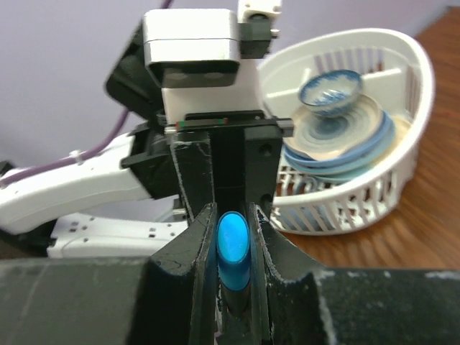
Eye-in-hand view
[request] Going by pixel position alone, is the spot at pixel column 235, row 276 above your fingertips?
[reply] No.
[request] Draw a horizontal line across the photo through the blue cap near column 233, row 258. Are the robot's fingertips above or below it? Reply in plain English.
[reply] In the photo, the robot's fingertips are above the blue cap near column 233, row 258.
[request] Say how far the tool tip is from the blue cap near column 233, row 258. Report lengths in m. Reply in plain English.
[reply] From the fingertips, the distance to the blue cap near column 233, row 258 comes to 0.037 metres.
